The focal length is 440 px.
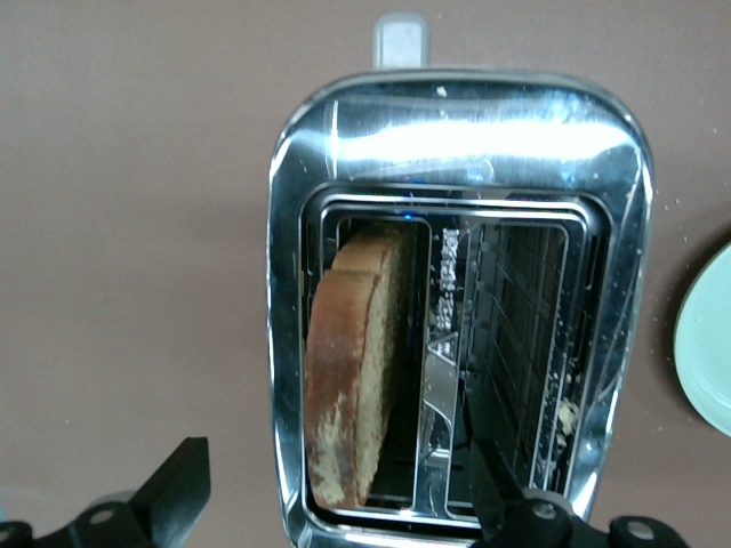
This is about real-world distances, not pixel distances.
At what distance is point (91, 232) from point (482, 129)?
14.27 inches

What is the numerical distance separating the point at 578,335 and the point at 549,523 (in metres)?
0.096

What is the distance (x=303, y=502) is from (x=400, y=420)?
2.46 inches

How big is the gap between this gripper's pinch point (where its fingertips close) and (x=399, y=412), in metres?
0.049

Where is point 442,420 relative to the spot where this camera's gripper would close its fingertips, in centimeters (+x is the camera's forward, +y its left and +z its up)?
(3.1, -4.3, 0.0)

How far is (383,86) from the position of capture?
0.161 metres

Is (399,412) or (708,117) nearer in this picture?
(399,412)

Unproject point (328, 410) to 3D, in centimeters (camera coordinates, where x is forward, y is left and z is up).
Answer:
(14.2, 1.3, -4.2)

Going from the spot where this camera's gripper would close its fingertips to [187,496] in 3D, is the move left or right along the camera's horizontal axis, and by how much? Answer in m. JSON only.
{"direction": "left", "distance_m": 0.045}

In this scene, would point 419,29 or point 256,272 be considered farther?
point 256,272

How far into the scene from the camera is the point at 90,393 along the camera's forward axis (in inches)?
16.90

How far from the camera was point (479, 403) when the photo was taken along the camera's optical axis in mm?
290

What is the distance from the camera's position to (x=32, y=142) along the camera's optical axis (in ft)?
1.207

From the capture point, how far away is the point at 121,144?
0.361 m

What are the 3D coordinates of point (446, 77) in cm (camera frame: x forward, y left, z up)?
(15.9, -2.8, 7.3)

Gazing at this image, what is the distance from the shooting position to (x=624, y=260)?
168mm

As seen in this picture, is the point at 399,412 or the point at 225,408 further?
the point at 225,408

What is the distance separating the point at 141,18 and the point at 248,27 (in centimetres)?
8.4

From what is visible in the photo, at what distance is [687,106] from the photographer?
313 mm

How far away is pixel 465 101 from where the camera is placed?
158 millimetres

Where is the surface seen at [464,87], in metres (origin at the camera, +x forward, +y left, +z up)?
(0.157, -0.034, 0.069)

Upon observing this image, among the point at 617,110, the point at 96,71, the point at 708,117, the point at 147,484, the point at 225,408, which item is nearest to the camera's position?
the point at 147,484

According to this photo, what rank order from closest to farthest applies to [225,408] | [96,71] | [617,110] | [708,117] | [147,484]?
[147,484], [617,110], [708,117], [96,71], [225,408]

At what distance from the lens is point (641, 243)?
0.166 metres

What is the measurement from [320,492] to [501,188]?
0.129m

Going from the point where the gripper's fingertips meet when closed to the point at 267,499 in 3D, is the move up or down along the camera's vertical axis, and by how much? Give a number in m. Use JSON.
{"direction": "down", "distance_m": 0.159}

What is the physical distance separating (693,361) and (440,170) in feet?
1.019
